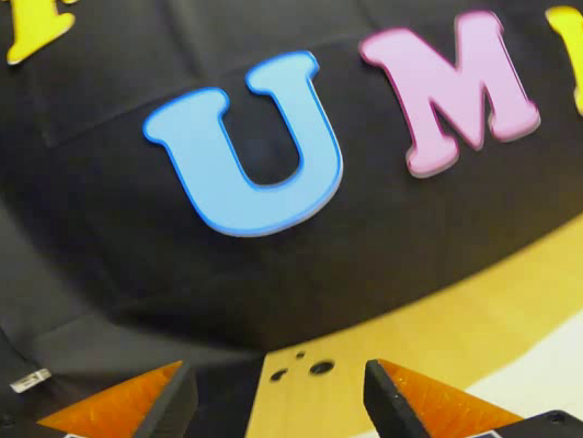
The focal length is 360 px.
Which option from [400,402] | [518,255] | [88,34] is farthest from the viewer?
[518,255]

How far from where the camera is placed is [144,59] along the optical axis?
484mm

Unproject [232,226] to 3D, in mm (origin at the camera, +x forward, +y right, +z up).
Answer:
(566, -96, -15)

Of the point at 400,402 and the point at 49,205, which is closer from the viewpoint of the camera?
the point at 400,402

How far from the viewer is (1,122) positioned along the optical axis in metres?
0.482

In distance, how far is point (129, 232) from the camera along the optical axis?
56.5 cm

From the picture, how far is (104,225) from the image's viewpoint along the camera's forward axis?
0.557m

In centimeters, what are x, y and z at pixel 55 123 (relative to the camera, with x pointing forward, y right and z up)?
(49.7, -41.7, 18.9)

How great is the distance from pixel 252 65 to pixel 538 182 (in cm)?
59.9

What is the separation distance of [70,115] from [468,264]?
806 mm

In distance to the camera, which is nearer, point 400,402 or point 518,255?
point 400,402

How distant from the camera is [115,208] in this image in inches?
21.68

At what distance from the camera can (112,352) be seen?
60.0cm

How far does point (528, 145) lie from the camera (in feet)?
1.807

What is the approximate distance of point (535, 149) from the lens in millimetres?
555

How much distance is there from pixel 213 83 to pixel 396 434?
0.544m

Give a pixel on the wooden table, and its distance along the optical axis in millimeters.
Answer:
(454,333), 537 millimeters

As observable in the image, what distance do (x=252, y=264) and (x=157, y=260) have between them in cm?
17.0
